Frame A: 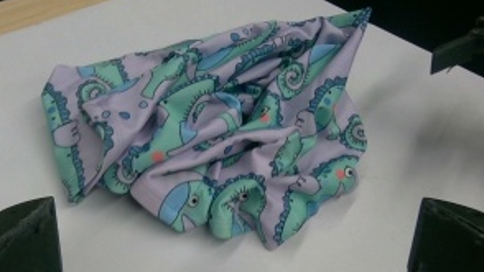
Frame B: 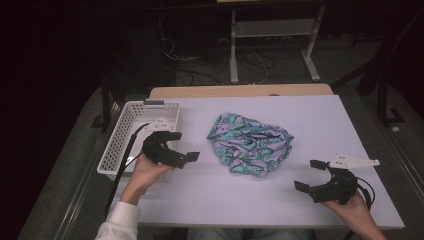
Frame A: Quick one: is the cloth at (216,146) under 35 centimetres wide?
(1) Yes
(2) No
1
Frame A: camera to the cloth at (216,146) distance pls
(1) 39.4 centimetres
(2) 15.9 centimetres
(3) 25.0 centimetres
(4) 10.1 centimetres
3
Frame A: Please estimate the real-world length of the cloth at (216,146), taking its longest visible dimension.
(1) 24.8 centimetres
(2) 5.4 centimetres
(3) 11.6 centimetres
1
